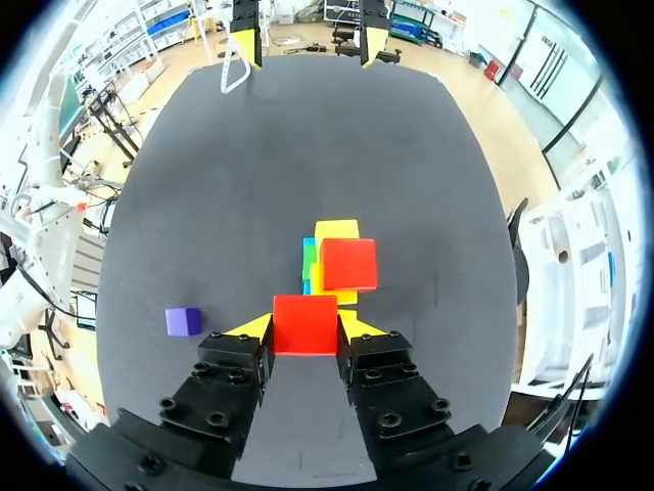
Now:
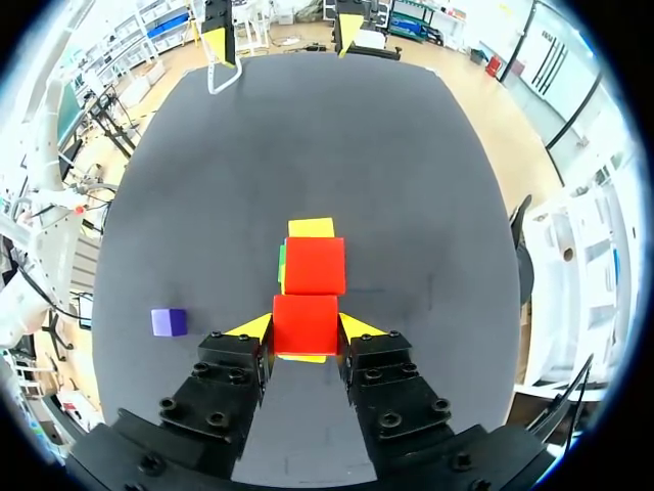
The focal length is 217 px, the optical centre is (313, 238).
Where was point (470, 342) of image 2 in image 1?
[471, 337]
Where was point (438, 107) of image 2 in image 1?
[441, 113]
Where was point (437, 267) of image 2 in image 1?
[441, 266]
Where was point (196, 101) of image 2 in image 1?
[203, 99]
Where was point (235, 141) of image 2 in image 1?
[245, 141]
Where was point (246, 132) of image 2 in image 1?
[256, 132]
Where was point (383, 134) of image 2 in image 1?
[390, 138]
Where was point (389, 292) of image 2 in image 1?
[397, 289]
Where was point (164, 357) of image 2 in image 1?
[174, 356]
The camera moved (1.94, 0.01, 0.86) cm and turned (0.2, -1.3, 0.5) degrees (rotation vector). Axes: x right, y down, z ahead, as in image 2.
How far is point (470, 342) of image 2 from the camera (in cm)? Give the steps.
In image 1: (471, 337)
Lens distortion: too large to triangulate
Estimated depth ~ 19.2 cm
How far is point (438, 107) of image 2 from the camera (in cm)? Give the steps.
In image 1: (441, 113)
Lens distortion: too large to triangulate
Estimated depth ~ 32.0 cm
